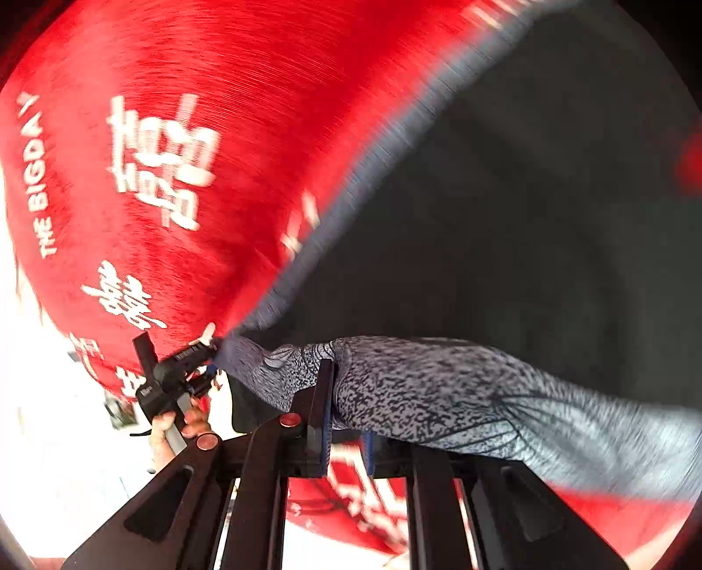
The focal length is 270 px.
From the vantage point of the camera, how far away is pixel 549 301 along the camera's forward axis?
0.401ft

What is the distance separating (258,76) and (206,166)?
11.3cm

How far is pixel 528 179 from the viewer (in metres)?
0.126

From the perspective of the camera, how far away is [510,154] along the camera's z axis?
0.438 ft

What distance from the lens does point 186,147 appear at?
0.700 ft

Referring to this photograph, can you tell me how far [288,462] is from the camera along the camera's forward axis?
65 millimetres

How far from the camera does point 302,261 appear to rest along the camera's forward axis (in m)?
0.318

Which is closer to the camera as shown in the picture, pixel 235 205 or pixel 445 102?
pixel 445 102

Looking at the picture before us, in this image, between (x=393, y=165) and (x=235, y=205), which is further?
(x=235, y=205)

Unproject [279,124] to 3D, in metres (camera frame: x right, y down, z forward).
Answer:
(-0.064, -0.165, 0.221)

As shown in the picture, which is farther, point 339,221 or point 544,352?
point 339,221

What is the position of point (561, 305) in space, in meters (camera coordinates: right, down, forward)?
(0.121, 0.006, 0.117)

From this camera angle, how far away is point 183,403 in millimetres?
306

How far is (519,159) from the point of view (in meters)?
0.129

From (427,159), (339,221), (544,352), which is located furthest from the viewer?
(339,221)

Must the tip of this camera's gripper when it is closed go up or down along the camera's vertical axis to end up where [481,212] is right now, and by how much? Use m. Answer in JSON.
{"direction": "up", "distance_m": 0.089}

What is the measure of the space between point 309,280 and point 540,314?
238mm

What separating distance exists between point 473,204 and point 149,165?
31.7 cm

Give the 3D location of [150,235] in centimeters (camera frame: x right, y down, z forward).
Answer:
(-27.4, -8.4, 30.4)

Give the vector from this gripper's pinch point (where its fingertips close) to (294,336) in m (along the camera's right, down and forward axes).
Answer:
(-0.065, 0.014, 0.203)

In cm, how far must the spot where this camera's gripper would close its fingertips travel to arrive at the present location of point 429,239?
11.1

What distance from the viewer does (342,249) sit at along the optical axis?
26.2cm

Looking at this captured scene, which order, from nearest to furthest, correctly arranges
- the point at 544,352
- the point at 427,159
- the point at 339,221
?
the point at 544,352 → the point at 427,159 → the point at 339,221

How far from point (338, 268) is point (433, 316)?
0.116m

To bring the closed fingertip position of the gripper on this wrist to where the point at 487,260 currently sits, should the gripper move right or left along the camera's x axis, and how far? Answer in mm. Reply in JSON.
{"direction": "right", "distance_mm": 86}

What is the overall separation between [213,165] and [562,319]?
0.327 meters

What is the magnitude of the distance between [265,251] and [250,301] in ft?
0.335
